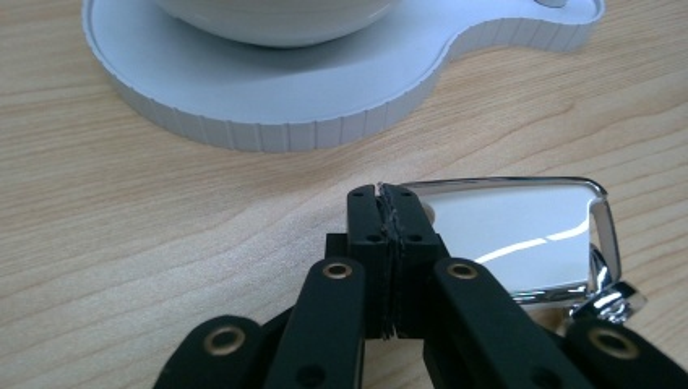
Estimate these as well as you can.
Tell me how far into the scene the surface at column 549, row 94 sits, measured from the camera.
16.8 centimetres
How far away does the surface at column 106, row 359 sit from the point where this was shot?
9.5 centimetres
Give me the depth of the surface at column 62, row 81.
14.6 centimetres
